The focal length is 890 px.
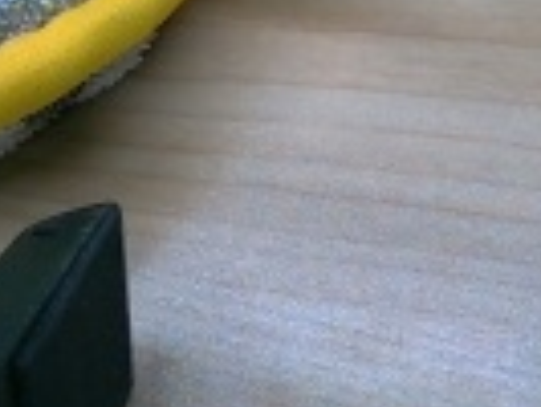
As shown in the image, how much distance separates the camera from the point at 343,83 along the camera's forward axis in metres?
0.130

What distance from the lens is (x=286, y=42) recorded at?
0.134m

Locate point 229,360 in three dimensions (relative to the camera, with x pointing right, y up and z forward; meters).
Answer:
(-0.005, -0.019, 0.108)

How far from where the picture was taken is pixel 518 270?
11.3 centimetres

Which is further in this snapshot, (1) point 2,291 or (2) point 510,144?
(2) point 510,144

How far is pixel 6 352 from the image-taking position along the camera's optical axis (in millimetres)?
66

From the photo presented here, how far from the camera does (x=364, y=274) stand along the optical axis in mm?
113

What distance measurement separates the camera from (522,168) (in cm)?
12.1

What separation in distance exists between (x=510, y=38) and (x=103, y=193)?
64 millimetres

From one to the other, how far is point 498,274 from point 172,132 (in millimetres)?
49

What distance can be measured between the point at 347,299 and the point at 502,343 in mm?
20

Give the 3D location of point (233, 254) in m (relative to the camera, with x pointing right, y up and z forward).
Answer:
(-0.005, -0.007, 0.116)

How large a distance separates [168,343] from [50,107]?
3.4cm

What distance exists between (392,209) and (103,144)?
0.135ft

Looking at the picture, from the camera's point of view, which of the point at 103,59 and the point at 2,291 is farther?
the point at 103,59

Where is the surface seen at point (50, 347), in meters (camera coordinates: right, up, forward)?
(-0.017, -0.012, 0.070)

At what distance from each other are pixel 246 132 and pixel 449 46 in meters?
0.034

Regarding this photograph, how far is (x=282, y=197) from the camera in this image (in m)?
0.120

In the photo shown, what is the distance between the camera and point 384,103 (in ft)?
0.418

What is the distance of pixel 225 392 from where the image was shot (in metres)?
0.106
